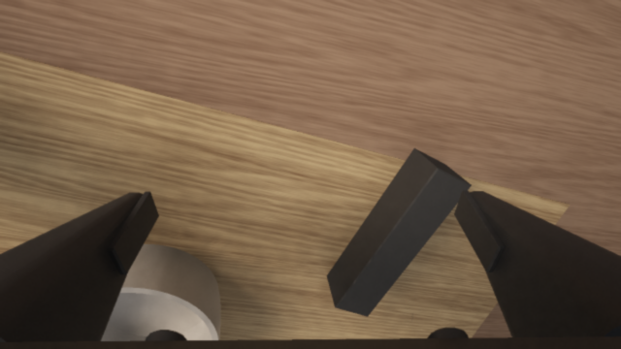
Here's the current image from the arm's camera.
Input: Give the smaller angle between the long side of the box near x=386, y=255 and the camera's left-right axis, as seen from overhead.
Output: 61°
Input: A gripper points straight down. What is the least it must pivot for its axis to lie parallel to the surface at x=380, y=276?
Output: 90°
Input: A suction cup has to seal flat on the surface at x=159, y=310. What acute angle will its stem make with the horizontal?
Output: 90°
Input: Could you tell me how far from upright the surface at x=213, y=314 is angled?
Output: 2°
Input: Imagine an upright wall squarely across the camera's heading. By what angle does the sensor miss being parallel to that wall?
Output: 62°
